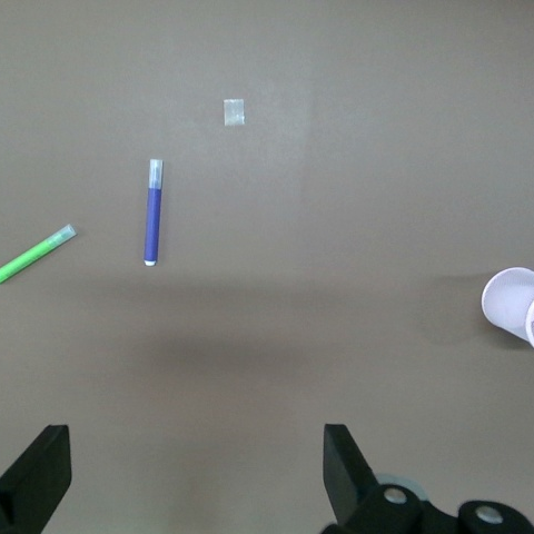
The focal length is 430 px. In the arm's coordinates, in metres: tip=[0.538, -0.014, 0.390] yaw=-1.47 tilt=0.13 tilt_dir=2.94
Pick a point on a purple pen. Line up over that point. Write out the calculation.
Purple pen: pixel (156, 164)
Spot straight below the gripper: (228, 256)
Offset right in the image: about -0.087 m
Offset up in the image: about 0.116 m
Image right, in the arm's axes = (cos(yaw), sin(yaw)) = (cos(-1.47), sin(-1.47)) = (0.101, -0.995)
Image up, in the arm's axes = (-sin(yaw), cos(yaw)) = (0.995, 0.101)
Move = offset right * image right + offset up * image up = -0.087 * (0.101, -0.995) + 0.116 * (0.995, 0.101) = (0.107, 0.098) m
Target = tip + move = (0.538, -0.014) + (0.107, 0.098) = (0.645, 0.084) m
Distance to move = sqrt(0.107^2 + 0.098^2) = 0.145 m
Lined up already (within 0.02 m)? 0.145 >= 0.02, so no
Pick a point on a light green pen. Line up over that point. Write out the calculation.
Light green pen: pixel (63, 234)
Spot straight below the gripper: (228, 256)
Offset right in the image: about -0.208 m
Offset up in the image: about 0.033 m
Image right, in the arm's axes = (cos(yaw), sin(yaw)) = (cos(-1.47), sin(-1.47)) = (0.101, -0.995)
Image up, in the arm's axes = (-sin(yaw), cos(yaw)) = (0.995, 0.101)
Move = offset right * image right + offset up * image up = -0.208 * (0.101, -0.995) + 0.033 * (0.995, 0.101) = (0.012, 0.210) m
Target = tip + move = (0.538, -0.014) + (0.012, 0.210) = (0.550, 0.196) m
Distance to move = sqrt(0.012^2 + 0.210^2) = 0.210 m
Lined up already (within 0.02 m)? 0.210 >= 0.02, so no
